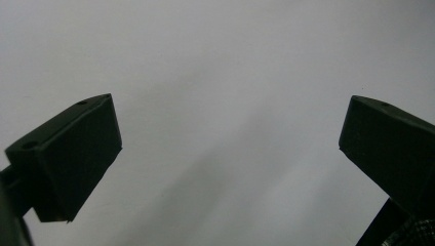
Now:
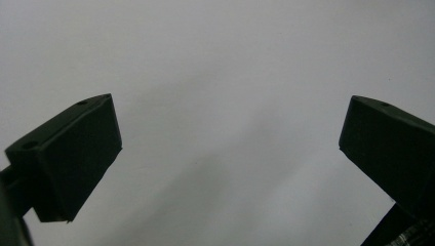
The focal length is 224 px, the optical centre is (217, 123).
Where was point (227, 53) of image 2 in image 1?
[194, 71]
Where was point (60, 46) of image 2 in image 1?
[14, 74]
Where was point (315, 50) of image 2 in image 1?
[286, 62]
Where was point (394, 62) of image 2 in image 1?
[367, 69]
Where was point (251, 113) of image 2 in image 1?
[221, 135]
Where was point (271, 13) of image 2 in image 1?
[240, 24]
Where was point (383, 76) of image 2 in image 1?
[356, 85]
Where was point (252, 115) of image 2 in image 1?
[222, 137]
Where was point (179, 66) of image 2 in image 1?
[143, 88]
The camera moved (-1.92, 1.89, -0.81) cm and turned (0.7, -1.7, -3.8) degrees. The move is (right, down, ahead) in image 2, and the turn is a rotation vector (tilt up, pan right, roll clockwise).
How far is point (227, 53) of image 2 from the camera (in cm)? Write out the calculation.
In image 1: (194, 71)
Lens distortion: small
With the camera's turn undone = (194, 71) rotated by (-0.7, 1.7, 3.8) degrees = (204, 73)
Disparity in x = 204 − 227 = -23 px
Pixels from centre = 204 − 217 = -13 px
Depth = (focal length × move right − pixels from centre × move ahead) ÷ disparity = (224 × (-1.92) − (-13) × (-0.81)) ÷ (-23) = (-430.08 − 10.53) ÷ (-23) = -440.61 ÷ (-23) = 19.2 cm
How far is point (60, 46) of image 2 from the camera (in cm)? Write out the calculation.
In image 1: (14, 74)
Lens distortion: small
With the camera's turn undone = (14, 74) rotated by (-0.7, 1.7, 3.8) degrees = (30, 65)
Disparity in x = 30 − 60 = -30 px
Pixels from centre = 30 − 217 = -187 px
Depth = (focal length × move right − pixels from centre × move ahead) ÷ disparity = (224 × (-1.92) − (-187) × (-0.81)) ÷ (-30) = (-430.08 − 151.47) ÷ (-30) = -581.55 ÷ (-30) = 19.4 cm
